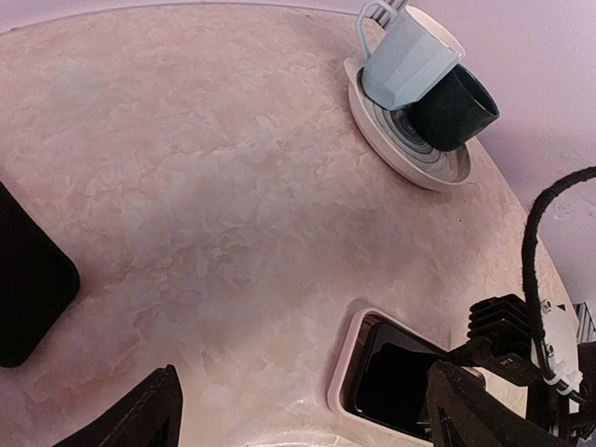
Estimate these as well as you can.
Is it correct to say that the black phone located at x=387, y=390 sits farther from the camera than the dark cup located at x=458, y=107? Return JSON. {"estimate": "no"}
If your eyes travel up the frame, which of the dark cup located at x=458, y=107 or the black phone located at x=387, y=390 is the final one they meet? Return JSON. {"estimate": "the dark cup"}
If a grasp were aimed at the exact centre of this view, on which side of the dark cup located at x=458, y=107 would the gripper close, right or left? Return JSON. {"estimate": "left"}
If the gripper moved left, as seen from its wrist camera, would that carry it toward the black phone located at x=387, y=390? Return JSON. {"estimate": "no"}
